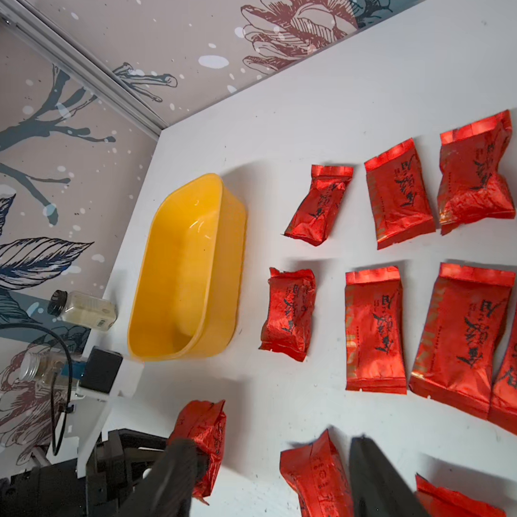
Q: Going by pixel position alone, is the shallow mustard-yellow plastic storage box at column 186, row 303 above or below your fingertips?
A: Above.
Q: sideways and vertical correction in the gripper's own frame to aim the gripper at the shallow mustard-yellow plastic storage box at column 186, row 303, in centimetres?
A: 13.0 cm to the left, then 17.7 cm down.
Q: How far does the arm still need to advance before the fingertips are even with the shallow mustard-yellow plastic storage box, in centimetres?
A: Roughly 35.9 cm.
